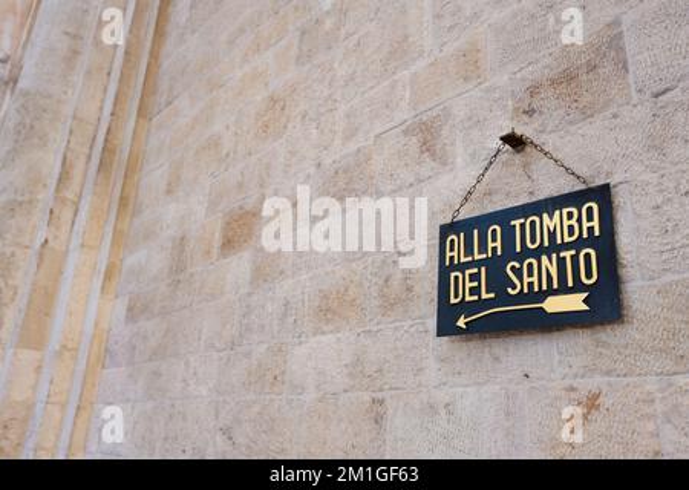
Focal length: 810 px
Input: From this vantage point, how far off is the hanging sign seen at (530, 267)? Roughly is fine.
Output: 6 ft
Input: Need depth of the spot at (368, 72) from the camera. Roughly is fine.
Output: 9 ft
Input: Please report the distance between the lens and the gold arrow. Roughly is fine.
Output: 6 ft
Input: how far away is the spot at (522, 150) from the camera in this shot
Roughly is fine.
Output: 7 ft
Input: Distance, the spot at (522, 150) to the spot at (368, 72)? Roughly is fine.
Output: 3 ft
